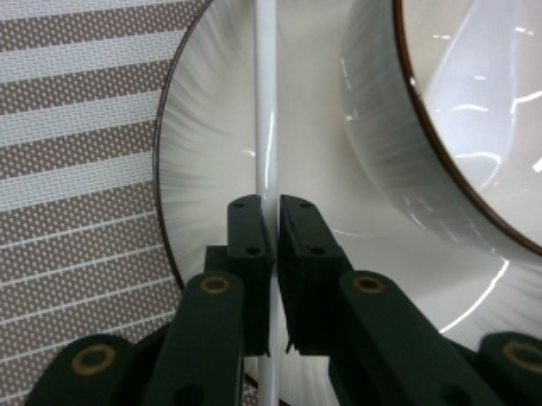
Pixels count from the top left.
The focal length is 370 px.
Could you estimate how far the point at [110, 263] is from the camera, in cm?
Answer:
~13.1 centimetres
In this picture, how far from the camera is the point at [441, 298], in cm?
Answer:
~15.9 centimetres
the depth at the point at [473, 58], in cm?
Answer:
~13.3 centimetres
Range to the point at [99, 32], in cm?
Answer:
~13.5 centimetres
Camera distance of the point at [112, 244], in cm?
Answer:
~13.1 centimetres
Along the viewing direction, how far away is the point at [90, 291], in cm?
Answer:
~12.8 centimetres
